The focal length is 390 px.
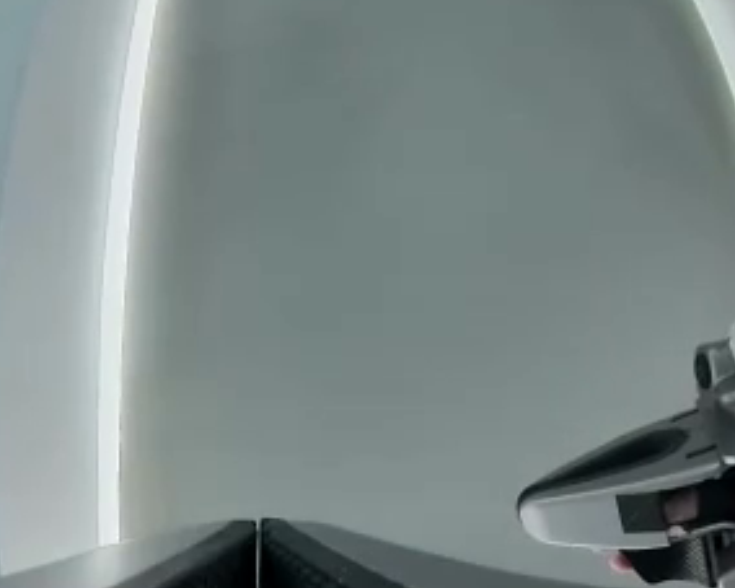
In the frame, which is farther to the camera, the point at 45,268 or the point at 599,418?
the point at 599,418

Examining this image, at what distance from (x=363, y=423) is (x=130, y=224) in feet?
1.183

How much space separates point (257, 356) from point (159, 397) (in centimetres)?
13.0

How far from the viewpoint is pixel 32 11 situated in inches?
10.66

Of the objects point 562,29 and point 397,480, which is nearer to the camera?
point 397,480

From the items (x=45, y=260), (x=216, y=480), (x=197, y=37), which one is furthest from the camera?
(x=197, y=37)

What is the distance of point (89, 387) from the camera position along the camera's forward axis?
360 mm

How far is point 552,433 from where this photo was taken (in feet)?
1.290

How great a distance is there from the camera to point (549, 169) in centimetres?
42.9

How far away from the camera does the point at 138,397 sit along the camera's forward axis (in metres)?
0.390

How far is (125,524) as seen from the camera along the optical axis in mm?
367

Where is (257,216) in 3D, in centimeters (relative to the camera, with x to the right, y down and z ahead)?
(-11.8, -8.8, 41.8)

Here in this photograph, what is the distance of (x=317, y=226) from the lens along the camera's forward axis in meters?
0.417

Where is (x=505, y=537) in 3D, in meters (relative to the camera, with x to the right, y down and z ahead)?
(0.160, 0.252, 0.378)

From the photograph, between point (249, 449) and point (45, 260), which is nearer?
point (45, 260)

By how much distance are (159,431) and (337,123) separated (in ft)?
1.349

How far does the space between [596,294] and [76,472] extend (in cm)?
60.2

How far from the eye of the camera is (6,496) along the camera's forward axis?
8.80 inches

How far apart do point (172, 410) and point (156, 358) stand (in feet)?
0.209

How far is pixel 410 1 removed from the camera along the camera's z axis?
0.459 metres

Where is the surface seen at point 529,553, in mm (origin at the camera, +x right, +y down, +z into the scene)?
(190, 271, 377)

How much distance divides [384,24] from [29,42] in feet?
1.321

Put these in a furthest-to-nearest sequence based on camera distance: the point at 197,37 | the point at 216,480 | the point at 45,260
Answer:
1. the point at 197,37
2. the point at 216,480
3. the point at 45,260
